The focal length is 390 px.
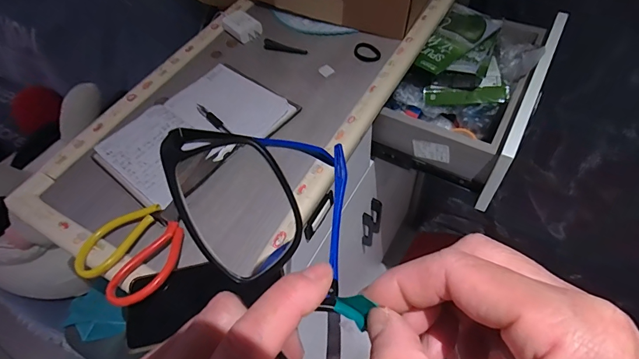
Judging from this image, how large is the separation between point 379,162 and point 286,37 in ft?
1.154

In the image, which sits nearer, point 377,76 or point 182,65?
point 377,76

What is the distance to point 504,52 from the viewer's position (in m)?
0.737

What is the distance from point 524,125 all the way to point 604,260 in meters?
0.823

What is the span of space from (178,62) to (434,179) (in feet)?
3.098

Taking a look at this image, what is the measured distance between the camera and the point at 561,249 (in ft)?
3.816

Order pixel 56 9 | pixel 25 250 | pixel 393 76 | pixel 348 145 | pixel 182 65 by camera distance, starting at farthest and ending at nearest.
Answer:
pixel 56 9, pixel 25 250, pixel 182 65, pixel 393 76, pixel 348 145

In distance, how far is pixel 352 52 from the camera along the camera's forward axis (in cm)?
65.8

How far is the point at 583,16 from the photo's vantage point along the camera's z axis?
3.198 ft

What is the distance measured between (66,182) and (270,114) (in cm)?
30.0

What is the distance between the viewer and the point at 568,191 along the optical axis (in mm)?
1130

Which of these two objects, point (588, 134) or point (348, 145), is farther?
point (588, 134)

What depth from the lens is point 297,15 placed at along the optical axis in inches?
29.31

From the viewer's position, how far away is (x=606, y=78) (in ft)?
3.258

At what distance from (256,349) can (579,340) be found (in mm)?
96

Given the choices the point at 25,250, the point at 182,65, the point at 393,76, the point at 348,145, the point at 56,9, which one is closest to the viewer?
the point at 348,145

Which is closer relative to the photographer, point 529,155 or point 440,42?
point 440,42

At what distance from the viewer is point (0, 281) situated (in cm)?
94.2

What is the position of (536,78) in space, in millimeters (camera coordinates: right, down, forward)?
(350, -163, 625)

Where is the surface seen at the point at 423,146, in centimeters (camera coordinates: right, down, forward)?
(17.3, -5.5, 64.6)

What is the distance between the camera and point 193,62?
68.2 cm

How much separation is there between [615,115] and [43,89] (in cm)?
187.0

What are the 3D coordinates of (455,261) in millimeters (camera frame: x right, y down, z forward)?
(47, 28, 134)
